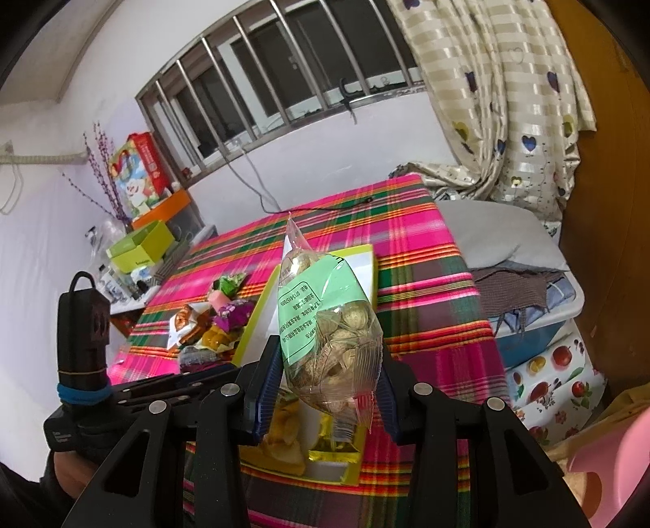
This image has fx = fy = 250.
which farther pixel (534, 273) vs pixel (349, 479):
pixel (534, 273)
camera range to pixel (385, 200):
49.8 cm
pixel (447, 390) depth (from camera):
17.7 cm
